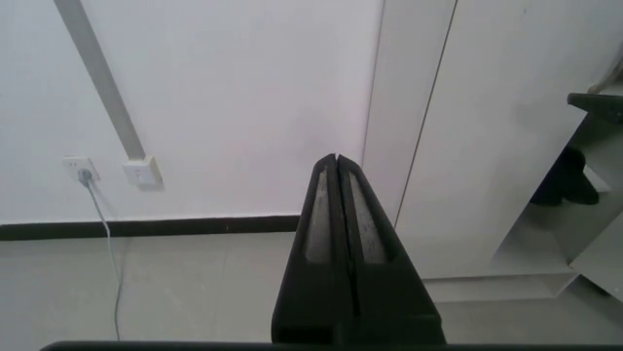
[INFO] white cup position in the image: no white cup in this image
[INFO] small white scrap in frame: no
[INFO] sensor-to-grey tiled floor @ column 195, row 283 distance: 64.3 centimetres
